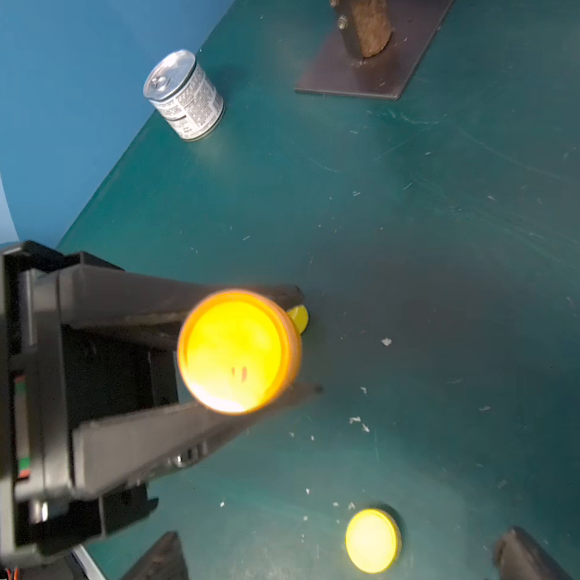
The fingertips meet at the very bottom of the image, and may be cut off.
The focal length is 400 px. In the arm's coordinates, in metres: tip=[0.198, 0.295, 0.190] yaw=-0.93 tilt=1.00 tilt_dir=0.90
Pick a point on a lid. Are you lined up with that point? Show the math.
Lid: at (238, 346)
Where the gripper would land if lowered straight down: (444, 561)
Offset right in the image ≈ -0.025 m
Offset up in the image ≈ 0.051 m
Image right, in the arm's axes = (cos(yaw), sin(yaw)) = (cos(-0.93), sin(-0.93)) = (0.598, -0.802)
Image up, in the arm's axes = (-sin(yaw), cos(yaw)) = (0.802, 0.598)
Move = offset right * image right + offset up * image up = -0.025 * (0.598, -0.802) + 0.051 * (0.802, 0.598) = (0.026, 0.051) m
New position = tip + move = (0.198, 0.295) + (0.026, 0.051) = (0.224, 0.346) m
Length of the move = sqrt(0.026^2 + 0.051^2) = 0.057 m
Lined up (within 0.02 m)? 0.057 >= 0.02, so no
